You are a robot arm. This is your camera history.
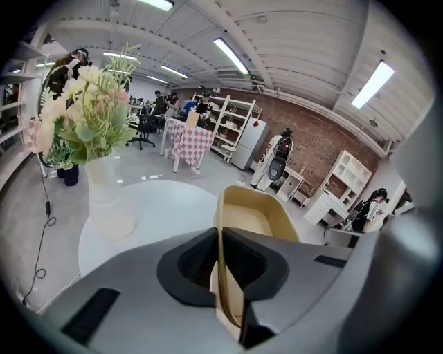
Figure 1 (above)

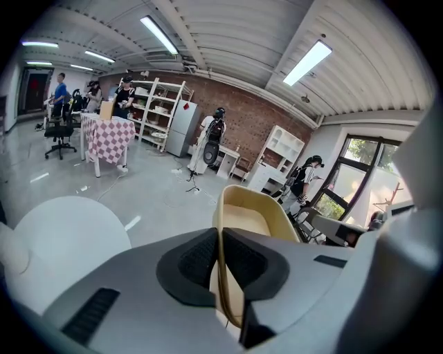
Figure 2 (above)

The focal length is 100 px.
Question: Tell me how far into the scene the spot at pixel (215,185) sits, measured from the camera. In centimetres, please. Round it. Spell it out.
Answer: two hundred seventeen centimetres

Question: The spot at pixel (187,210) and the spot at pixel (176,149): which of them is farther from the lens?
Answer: the spot at pixel (176,149)

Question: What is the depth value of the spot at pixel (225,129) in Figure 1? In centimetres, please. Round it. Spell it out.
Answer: three hundred fifty-one centimetres

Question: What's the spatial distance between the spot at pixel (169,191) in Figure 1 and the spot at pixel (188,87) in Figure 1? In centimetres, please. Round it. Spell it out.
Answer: six hundred eighteen centimetres

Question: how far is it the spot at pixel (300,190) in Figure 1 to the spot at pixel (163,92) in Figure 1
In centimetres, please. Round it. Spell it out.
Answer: seven hundred fifty-one centimetres

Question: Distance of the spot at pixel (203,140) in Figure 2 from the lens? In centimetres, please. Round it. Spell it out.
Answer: one hundred ninety-nine centimetres

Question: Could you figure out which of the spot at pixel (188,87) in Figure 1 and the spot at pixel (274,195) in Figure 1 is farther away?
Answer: the spot at pixel (188,87) in Figure 1

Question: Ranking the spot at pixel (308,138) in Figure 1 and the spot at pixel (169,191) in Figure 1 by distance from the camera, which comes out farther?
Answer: the spot at pixel (308,138) in Figure 1

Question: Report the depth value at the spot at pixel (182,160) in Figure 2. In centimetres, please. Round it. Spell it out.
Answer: two hundred sixty-four centimetres

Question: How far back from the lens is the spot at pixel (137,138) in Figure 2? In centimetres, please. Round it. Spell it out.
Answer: two hundred eighty-three centimetres

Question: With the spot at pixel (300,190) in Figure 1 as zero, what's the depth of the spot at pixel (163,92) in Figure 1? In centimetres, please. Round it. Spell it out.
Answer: two hundred seventeen centimetres

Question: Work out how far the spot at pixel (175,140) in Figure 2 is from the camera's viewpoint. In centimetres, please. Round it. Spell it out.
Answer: two hundred fifty-five centimetres

